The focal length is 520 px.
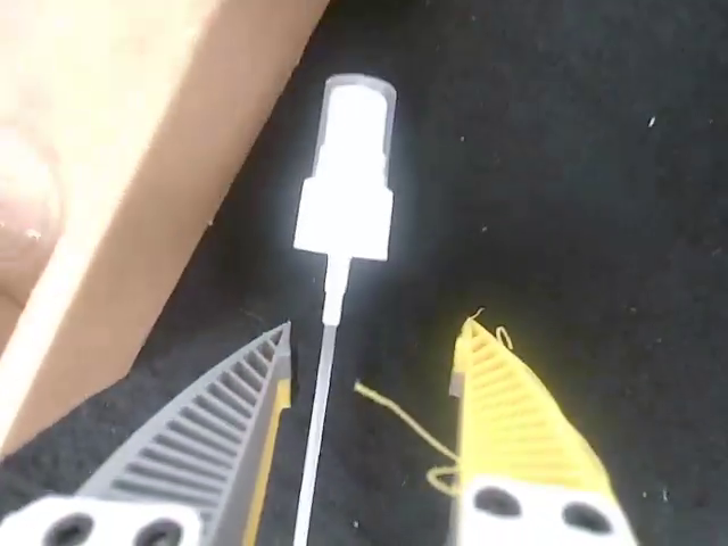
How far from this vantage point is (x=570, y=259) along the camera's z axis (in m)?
0.144

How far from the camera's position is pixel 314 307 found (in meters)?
0.154

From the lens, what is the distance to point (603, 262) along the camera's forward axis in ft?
0.469

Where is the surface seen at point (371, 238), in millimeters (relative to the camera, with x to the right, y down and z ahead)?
(5, -6, 113)

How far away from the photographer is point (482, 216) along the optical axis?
14.6 centimetres

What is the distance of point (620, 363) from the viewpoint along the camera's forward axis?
0.472 feet

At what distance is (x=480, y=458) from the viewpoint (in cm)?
8.8

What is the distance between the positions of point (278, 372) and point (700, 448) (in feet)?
0.390

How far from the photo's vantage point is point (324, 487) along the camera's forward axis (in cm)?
15.8

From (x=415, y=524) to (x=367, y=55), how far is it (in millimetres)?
137

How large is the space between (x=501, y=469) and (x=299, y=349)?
8.0cm

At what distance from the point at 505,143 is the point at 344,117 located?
0.169ft

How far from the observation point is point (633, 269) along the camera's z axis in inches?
5.60

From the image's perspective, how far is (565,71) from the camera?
14.1 centimetres

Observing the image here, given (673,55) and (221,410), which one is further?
(673,55)

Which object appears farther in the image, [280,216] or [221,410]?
[280,216]

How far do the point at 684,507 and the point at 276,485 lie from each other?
11.7 centimetres

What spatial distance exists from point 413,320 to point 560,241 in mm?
46

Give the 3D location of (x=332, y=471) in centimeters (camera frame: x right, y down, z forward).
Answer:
(-0.5, 6.2, 15.7)

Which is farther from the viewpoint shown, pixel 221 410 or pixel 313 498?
pixel 313 498

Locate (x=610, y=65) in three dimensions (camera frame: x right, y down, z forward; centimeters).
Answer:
(7.0, -5.4, 13.9)
